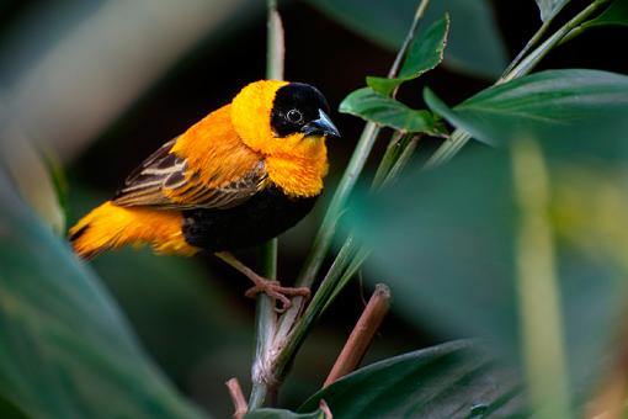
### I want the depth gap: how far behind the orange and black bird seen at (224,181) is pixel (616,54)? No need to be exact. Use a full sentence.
Pixel (616,54) is farther from the camera than the orange and black bird seen at (224,181) by 18 cm.

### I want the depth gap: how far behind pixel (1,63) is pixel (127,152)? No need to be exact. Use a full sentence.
Pixel (127,152) is farther from the camera than pixel (1,63) by 27 cm.

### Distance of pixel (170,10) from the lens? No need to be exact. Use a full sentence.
Pixel (170,10) sits 54 cm from the camera.

